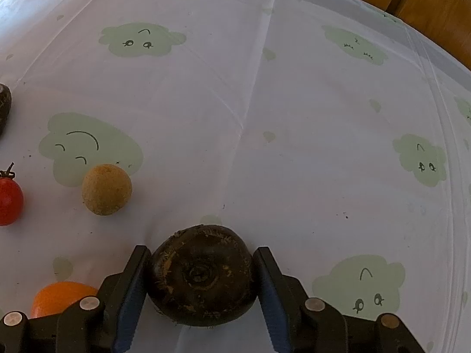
Question: How far is the red tomato at [1, 201] located from the tan round fruit at [106, 189] in centimeters?
Answer: 5.8 centimeters

Question: I'm curious how wide the dark round fruit at [202, 274] is. Measure in centimeters.
Answer: 4.4 centimeters

Question: what depth is the red tomato at
Measure in centimeters.
Answer: 10.6 centimeters

Question: Which is closer: the tan round fruit at [106, 189], the orange fruit at [60, 296]?
Answer: The orange fruit

